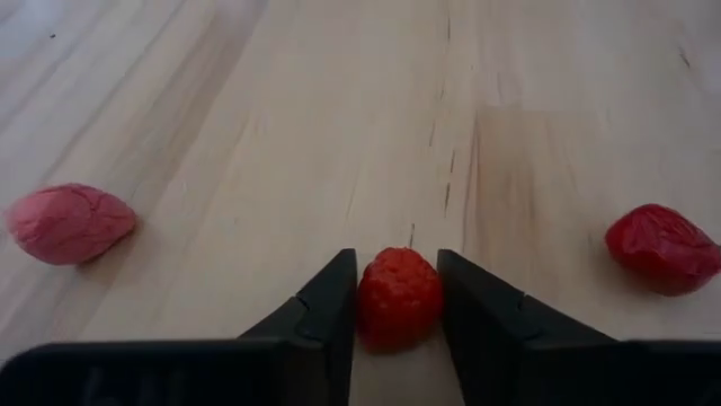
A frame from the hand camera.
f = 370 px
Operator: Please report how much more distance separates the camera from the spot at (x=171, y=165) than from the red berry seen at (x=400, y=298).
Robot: roughly 50 mm
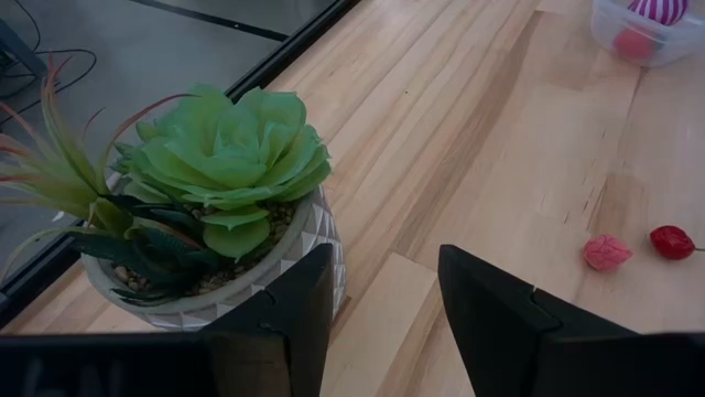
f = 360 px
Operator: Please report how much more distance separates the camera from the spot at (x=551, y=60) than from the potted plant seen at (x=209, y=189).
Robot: roughly 264 mm
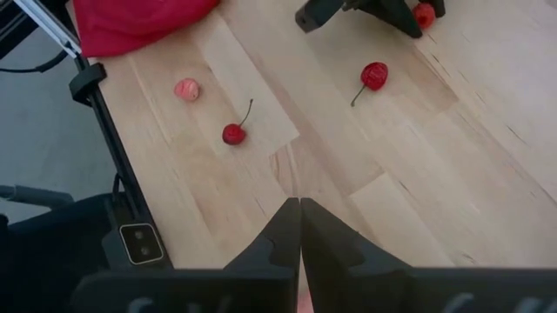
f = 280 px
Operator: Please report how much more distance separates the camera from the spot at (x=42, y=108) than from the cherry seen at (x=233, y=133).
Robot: roughly 1317 mm
